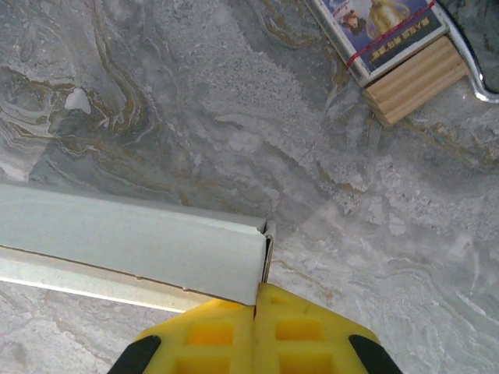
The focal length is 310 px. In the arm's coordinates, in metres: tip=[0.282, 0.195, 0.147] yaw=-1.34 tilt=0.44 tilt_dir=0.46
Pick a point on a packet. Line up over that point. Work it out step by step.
Packet: at (398, 47)
Going straight down, the gripper lands at: (272, 233)
Gap right in the picture ≈ 0.084 m
Gap up in the picture ≈ 0.123 m
Picture right, in the arm's axes = (cos(yaw), sin(yaw)) = (cos(-1.34), sin(-1.34)) = (0.229, -0.973)
Picture up, in the arm's axes = (-sin(yaw), cos(yaw)) = (0.973, 0.229)
Move = gap right * picture right + gap up * picture up = 0.084 * (0.229, -0.973) + 0.123 * (0.973, 0.229) = (0.139, -0.054) m
Goal = tip + move = (0.282, 0.195) + (0.139, -0.054) = (0.421, 0.141) m
Length of the move = sqrt(0.139^2 + (-0.054)^2) = 0.149 m
Lined up already (within 0.02 m)? 0.149 >= 0.02, so no
